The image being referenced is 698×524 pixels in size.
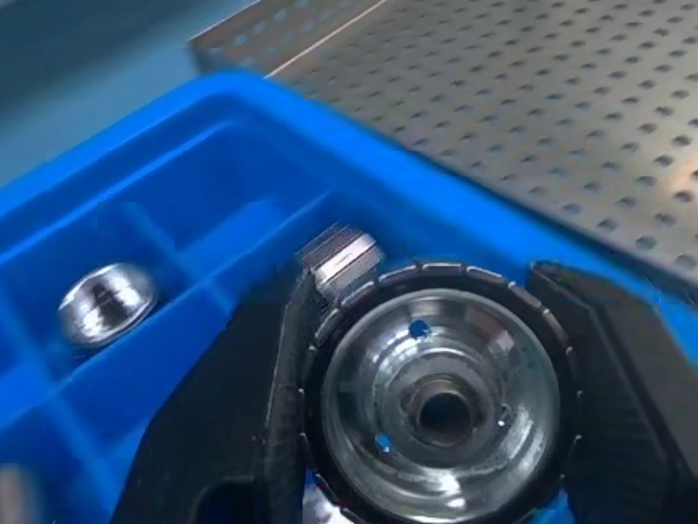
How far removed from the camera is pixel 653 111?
276 millimetres

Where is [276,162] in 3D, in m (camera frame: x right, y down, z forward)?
(-0.026, -0.036, 0.225)

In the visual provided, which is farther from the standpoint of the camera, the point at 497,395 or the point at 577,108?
the point at 577,108

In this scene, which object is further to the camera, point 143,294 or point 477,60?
point 477,60

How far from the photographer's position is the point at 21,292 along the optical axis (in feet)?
0.696

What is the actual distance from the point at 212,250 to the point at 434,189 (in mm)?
94

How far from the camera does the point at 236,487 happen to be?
6.2 centimetres

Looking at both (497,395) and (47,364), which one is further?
(47,364)

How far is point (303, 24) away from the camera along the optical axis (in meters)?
0.362

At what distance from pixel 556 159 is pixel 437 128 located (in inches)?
2.30

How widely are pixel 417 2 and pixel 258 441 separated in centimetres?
36.9

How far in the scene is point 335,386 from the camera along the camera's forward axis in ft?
0.275

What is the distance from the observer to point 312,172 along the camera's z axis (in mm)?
210

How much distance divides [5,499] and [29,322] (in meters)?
0.065

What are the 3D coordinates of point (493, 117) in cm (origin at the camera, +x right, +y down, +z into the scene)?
(6.9, -6.9, 29.5)

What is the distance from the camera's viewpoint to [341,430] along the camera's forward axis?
3.34 inches

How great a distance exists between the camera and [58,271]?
8.63 inches
